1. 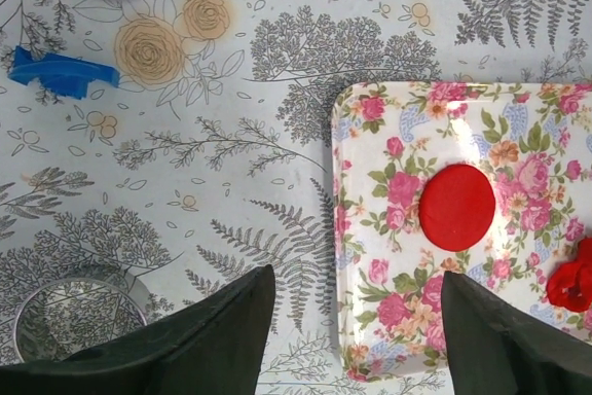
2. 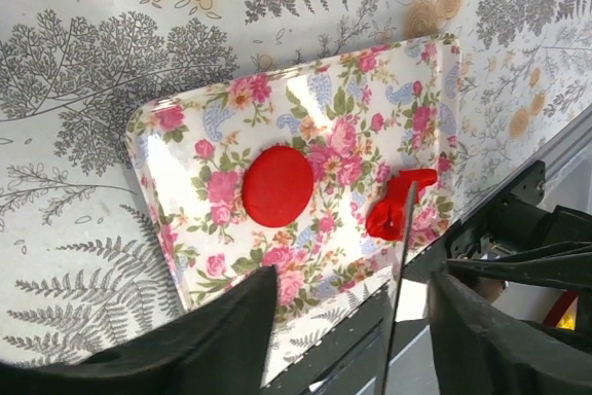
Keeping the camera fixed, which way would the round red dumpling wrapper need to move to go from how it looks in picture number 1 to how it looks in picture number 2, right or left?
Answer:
Left
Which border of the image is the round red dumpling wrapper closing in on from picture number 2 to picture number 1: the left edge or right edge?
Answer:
Right edge
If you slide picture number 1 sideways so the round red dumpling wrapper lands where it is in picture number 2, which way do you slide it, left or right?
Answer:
Left
